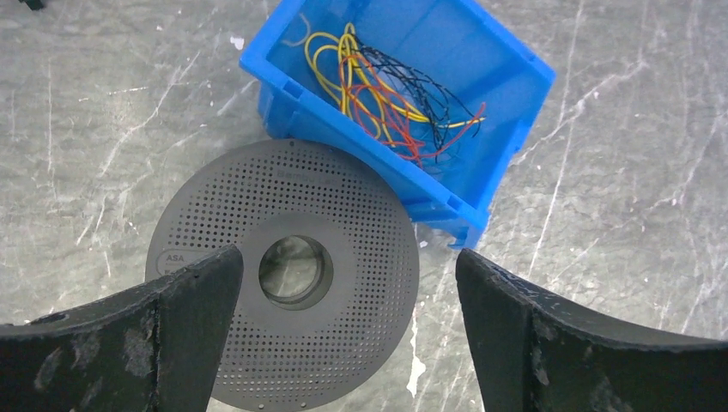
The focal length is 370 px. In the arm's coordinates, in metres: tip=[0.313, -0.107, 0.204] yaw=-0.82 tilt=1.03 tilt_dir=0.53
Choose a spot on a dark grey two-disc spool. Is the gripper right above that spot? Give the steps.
Dark grey two-disc spool: at (287, 188)
Where the gripper would land: (280, 248)
Offset right in the picture ≈ -0.006 m
Offset up in the picture ≈ 0.044 m
Picture right, in the arm's axes = (cos(yaw), sin(yaw)) = (cos(-0.82), sin(-0.82)) = (0.682, -0.731)
Picture up, in the arm's axes = (-sin(yaw), cos(yaw)) = (0.731, 0.682)
Move = offset right * picture right + offset up * picture up = -0.006 * (0.682, -0.731) + 0.044 * (0.731, 0.682) = (0.028, 0.034) m
Goal = tip + move = (0.313, -0.107) + (0.028, 0.034) = (0.341, -0.073) m
Distance to move = sqrt(0.028^2 + 0.034^2) = 0.044 m
Lined up (within 0.02 m)? 0.044 >= 0.02, so no
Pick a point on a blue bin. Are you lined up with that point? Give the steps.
Blue bin: at (440, 34)
Where the gripper would land: (280, 248)
Offset right in the picture ≈ 0.119 m
Offset up in the picture ≈ 0.185 m
Picture right, in the arm's axes = (cos(yaw), sin(yaw)) = (cos(-0.82), sin(-0.82)) = (0.682, -0.731)
Picture up, in the arm's axes = (-sin(yaw), cos(yaw)) = (0.731, 0.682)
Move = offset right * picture right + offset up * picture up = 0.119 * (0.682, -0.731) + 0.185 * (0.731, 0.682) = (0.216, 0.039) m
Goal = tip + move = (0.313, -0.107) + (0.216, 0.039) = (0.529, -0.068) m
Distance to move = sqrt(0.216^2 + 0.039^2) = 0.219 m
Lined up (within 0.02 m)? 0.219 >= 0.02, so no
